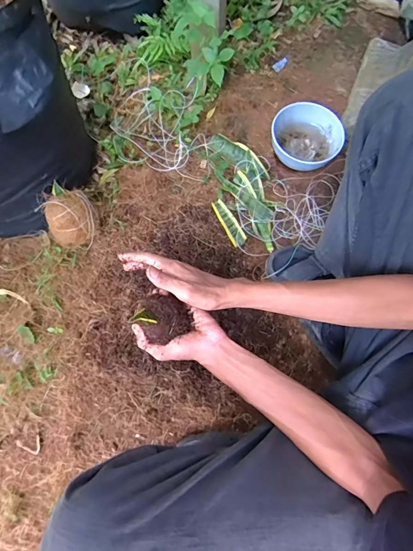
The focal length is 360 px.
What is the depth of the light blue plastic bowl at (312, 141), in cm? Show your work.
Endpoints: (271, 136), (345, 136)
Actual span: about 15.8 cm
Span in the image = 345 - 271 = 74 px
Depth = focal length * actual span / span in the image = 360 * 15.8 / 74 = 76.9 cm
